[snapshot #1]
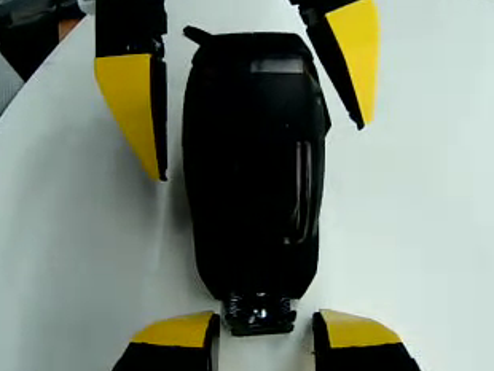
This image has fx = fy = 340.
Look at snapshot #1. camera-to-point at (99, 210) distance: 0.168m
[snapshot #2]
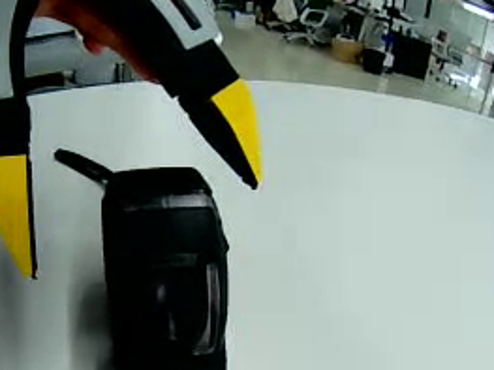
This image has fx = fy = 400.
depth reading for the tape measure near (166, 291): 0.128m
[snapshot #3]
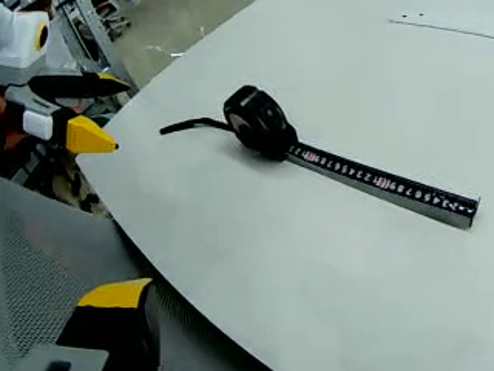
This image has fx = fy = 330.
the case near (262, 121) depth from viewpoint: 0.383m
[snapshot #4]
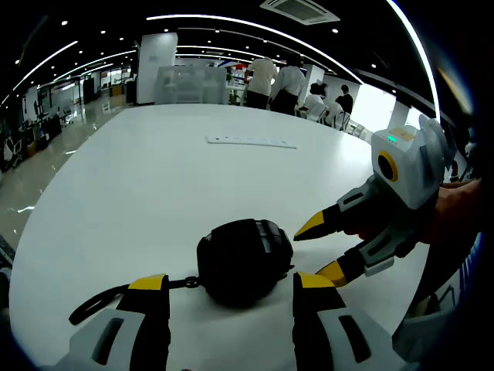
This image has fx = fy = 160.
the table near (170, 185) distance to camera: 0.266m
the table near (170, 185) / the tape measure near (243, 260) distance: 0.203m
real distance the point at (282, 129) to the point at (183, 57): 6.410m
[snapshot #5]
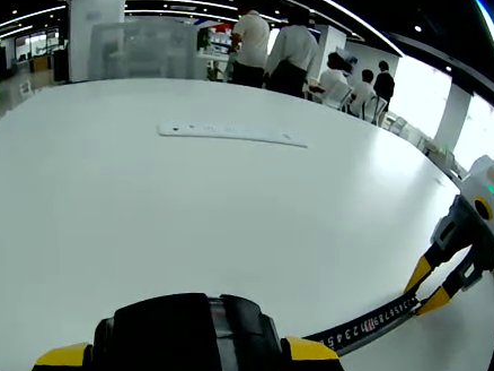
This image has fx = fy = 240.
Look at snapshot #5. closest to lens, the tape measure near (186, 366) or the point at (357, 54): the tape measure near (186, 366)
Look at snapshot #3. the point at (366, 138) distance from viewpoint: 0.381m
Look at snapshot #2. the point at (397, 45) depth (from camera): 4.675m
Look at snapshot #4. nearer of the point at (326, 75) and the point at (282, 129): the point at (282, 129)
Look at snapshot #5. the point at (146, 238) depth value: 0.189m
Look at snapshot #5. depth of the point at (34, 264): 0.130m
